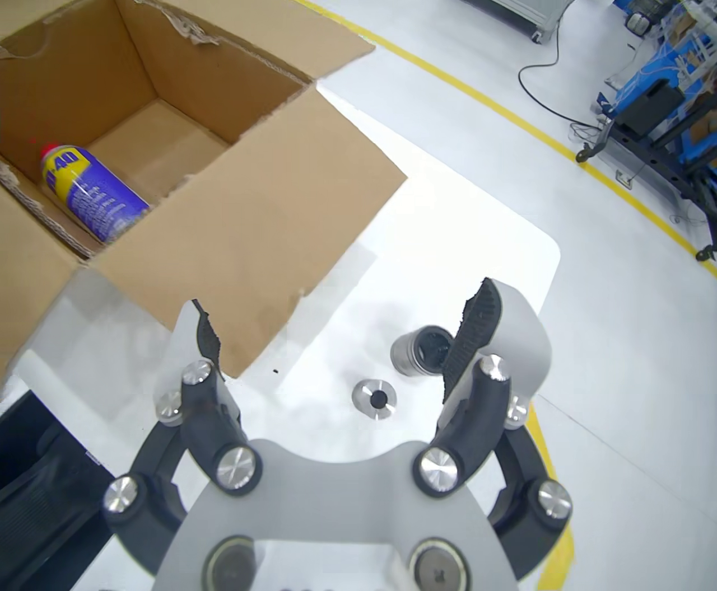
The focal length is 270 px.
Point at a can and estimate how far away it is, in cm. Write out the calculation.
Pixel: (90, 192)
Endpoints: (69, 209), (106, 168)
Apparent span = sqrt((106 - 69)^2 + (209 - 168)^2) = 55 px
Real span: about 6.0 cm
Depth = focal length * real span / apparent span = 270 * 6.0 / 55 = 29.5 cm
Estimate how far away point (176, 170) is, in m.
0.362
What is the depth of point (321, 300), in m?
0.342
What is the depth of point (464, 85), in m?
1.584
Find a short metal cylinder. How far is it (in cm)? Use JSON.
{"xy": [416, 350], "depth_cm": 26.6}
